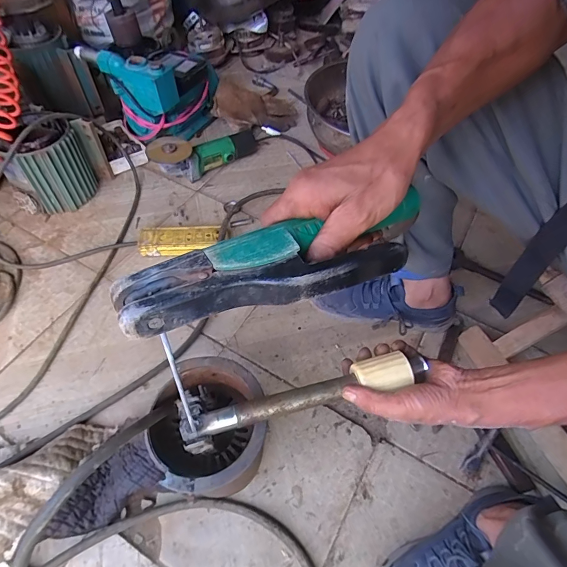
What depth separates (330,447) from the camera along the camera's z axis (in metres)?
0.585

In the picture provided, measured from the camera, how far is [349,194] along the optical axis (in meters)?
0.276

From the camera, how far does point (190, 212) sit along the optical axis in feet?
2.797

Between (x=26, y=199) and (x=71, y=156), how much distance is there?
5.22 inches

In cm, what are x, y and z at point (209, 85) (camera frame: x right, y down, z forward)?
(-18.8, -50.6, 96.7)

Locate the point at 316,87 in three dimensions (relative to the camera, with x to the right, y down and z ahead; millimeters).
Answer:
(84, -501, 970)

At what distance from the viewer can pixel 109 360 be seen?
2.122 ft

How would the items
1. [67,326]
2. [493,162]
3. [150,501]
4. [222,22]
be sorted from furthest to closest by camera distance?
[222,22] > [67,326] > [150,501] > [493,162]

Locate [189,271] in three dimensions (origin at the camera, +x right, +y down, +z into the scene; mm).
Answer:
(-64, -8, 257)

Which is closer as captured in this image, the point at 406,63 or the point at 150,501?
the point at 406,63

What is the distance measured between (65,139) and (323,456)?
0.753m

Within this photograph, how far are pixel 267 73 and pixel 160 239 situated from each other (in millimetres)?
751

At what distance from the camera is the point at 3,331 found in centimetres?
67.1

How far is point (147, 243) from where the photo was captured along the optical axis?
76.5 centimetres

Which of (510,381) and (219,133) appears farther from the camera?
(219,133)

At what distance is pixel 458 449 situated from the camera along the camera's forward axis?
1.921ft

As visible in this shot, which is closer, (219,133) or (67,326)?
(67,326)

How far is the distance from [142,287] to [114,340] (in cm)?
47.7

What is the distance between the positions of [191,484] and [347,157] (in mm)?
347

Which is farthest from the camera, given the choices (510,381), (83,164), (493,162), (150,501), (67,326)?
(83,164)

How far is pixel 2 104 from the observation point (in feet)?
2.387

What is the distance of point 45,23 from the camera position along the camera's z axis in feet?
2.945

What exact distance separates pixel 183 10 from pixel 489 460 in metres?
1.494
